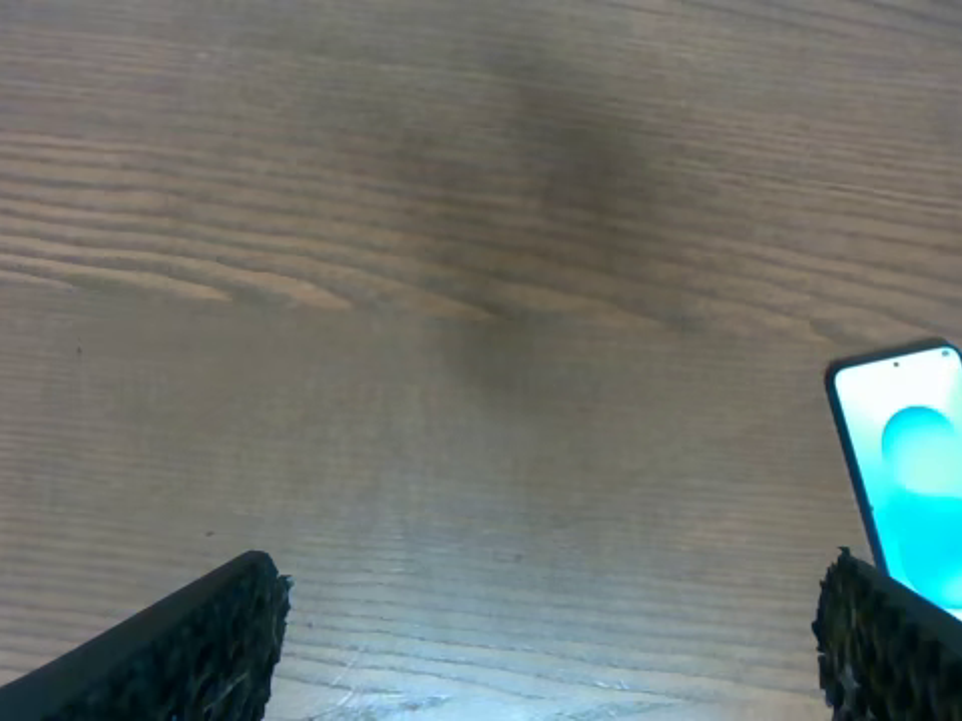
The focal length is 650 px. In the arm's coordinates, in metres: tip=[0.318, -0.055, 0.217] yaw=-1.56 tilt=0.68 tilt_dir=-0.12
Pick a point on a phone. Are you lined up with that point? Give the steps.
Phone: at (942, 529)
Where the gripper would land if it went straight down: (506, 533)
Gap right in the image ≈ 0.216 m
Gap up in the image ≈ 0.002 m
Image right, in the arm's axes = (cos(yaw), sin(yaw)) = (cos(-1.56), sin(-1.56)) = (0.011, -1.000)
Image up, in the arm's axes = (-sin(yaw), cos(yaw)) = (1.000, 0.011)
Move = gap right × image right + gap up × image up = 0.216 × (0.011, -1.000) + 0.002 × (1.000, 0.011) = (0.004, -0.216) m
Target = tip + move = (0.318, -0.055) + (0.004, -0.216) = (0.322, -0.271) m
Length of the move = √(0.004² + (-0.216)²) = 0.216 m
Lined up (within 0.02 m)? 0.216 ≥ 0.02, so no
